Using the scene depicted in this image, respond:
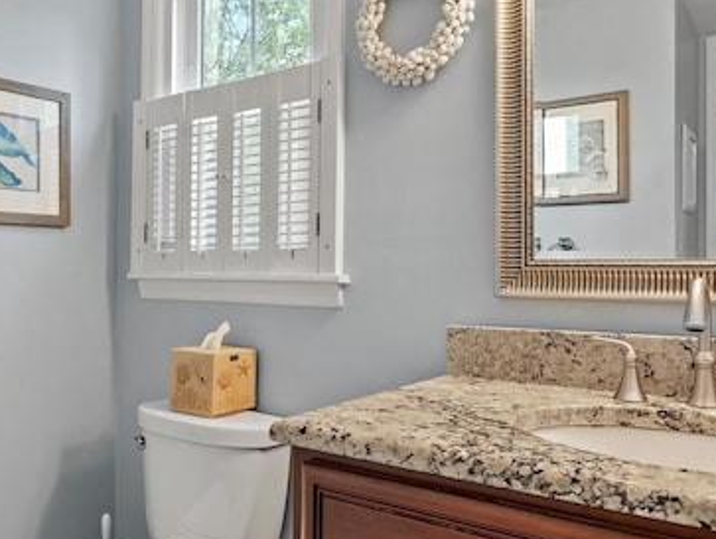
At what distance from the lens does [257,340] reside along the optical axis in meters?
1.77

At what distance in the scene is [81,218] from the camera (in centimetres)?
201

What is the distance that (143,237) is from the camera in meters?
2.00

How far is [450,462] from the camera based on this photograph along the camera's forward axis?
78 centimetres

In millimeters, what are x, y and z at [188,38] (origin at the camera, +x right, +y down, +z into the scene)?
(-534, -721, 2051)

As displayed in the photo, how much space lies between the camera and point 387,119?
61.0 inches

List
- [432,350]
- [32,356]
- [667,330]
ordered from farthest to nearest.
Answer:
1. [32,356]
2. [432,350]
3. [667,330]

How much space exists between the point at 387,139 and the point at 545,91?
0.36m

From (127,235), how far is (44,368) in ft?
1.60

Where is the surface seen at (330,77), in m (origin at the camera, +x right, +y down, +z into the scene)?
(-0.07, -0.46, 1.61)

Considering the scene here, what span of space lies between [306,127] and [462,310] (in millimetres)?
604

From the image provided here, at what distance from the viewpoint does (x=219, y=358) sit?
1635mm

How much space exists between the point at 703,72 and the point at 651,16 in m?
0.14

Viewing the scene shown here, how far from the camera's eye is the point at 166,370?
198 centimetres

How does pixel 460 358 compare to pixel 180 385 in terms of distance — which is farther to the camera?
pixel 180 385

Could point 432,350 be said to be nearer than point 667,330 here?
No

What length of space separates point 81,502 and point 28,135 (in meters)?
1.13

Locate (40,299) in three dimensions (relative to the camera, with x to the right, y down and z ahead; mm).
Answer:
(-944, 88, 1895)

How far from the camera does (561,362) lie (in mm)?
1259

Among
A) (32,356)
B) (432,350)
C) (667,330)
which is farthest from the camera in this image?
(32,356)

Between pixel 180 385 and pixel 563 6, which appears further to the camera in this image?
pixel 180 385

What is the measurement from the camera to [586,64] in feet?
4.33

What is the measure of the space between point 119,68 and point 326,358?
1.22 meters
